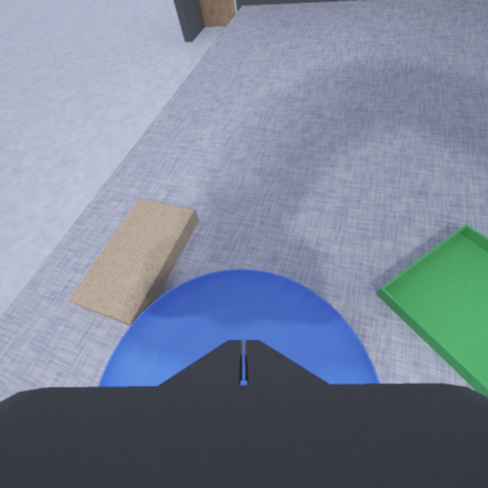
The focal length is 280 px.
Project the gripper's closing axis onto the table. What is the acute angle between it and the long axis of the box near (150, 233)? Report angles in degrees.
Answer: 69
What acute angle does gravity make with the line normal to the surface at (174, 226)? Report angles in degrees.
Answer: 0
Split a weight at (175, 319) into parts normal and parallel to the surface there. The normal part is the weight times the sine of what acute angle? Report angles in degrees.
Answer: 58
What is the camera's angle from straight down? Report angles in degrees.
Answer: 33
